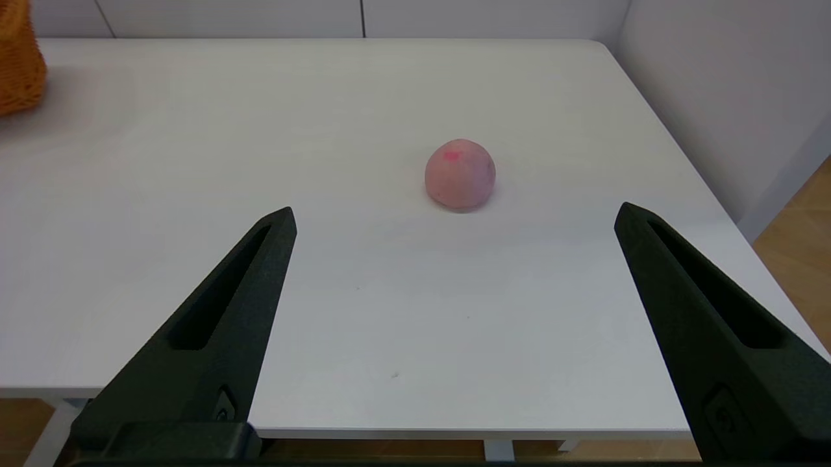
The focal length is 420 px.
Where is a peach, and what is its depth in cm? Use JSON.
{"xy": [459, 173], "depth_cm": 35.7}
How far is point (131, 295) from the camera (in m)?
0.31
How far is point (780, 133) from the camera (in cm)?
35.4
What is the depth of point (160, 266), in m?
0.33
